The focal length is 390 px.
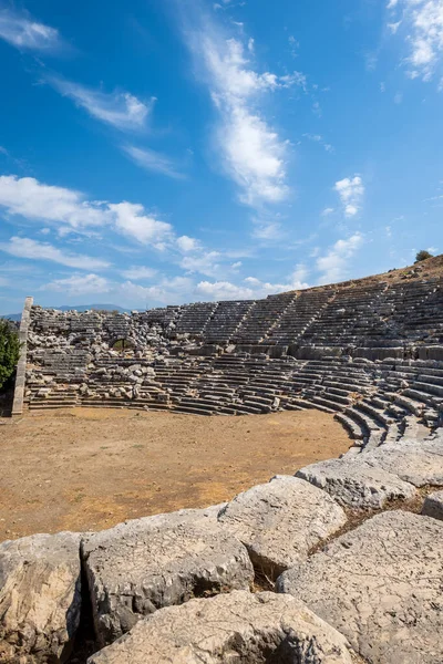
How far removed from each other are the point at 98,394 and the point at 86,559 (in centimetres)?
1828

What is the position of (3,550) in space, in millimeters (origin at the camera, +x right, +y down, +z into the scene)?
(-1537, 1544, 2729)

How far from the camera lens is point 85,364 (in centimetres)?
2244

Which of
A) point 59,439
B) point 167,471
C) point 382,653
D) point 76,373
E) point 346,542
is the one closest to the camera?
point 382,653

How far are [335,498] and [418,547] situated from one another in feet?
3.28

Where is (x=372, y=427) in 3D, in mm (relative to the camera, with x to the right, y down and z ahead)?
(4041, 2560, 10328)

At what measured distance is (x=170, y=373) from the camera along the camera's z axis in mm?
21172

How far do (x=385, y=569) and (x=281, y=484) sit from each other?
137 cm

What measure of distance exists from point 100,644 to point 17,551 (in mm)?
943

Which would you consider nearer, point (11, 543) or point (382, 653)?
point (382, 653)

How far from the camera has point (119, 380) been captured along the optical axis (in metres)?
21.0

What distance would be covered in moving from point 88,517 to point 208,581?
17.7 feet

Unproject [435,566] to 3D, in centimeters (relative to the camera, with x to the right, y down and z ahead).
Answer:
(127, 139, 229)

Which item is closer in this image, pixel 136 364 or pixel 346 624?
pixel 346 624

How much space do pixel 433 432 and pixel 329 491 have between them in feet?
18.6

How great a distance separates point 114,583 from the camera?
86.8 inches

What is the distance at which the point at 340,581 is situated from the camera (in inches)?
87.0

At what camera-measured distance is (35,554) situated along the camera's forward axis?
260cm

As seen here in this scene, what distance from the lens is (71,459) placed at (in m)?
10.4

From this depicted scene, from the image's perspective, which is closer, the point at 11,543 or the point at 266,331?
the point at 11,543

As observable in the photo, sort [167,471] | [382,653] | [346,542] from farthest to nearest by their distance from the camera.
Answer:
[167,471] > [346,542] > [382,653]

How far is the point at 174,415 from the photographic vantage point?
16375 millimetres

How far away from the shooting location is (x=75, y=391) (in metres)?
20.1
